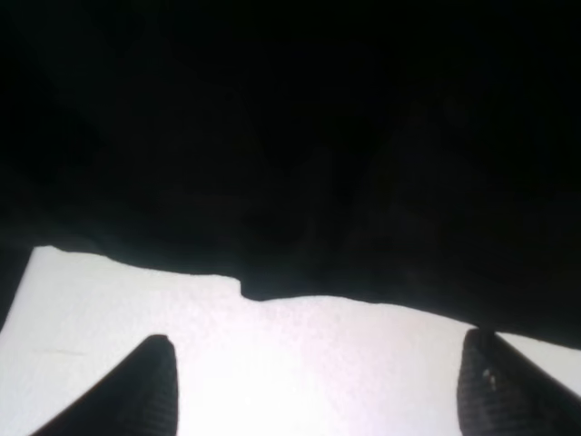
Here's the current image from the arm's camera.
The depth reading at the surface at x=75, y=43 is 6.1 inches.
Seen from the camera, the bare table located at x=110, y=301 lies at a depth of 7.7 inches.
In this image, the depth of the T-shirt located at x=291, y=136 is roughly 6.1 inches.
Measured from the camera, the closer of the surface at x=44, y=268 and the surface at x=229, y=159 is the surface at x=229, y=159.
